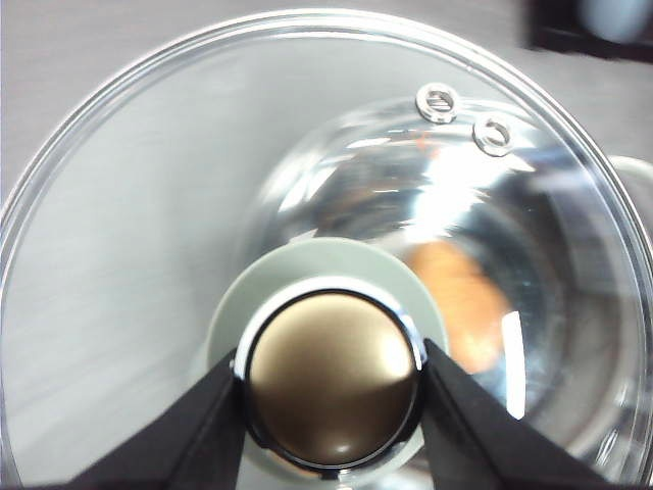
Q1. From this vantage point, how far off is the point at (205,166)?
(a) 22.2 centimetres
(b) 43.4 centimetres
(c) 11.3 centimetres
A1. (b) 43.4 centimetres

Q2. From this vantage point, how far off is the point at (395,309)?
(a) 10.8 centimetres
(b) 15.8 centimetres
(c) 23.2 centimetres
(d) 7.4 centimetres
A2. (a) 10.8 centimetres

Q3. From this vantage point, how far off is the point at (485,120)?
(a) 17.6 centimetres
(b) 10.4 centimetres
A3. (a) 17.6 centimetres

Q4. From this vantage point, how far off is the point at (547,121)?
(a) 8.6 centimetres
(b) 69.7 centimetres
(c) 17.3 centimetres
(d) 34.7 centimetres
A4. (c) 17.3 centimetres

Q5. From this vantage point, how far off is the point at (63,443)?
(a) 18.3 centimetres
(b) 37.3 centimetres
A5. (b) 37.3 centimetres

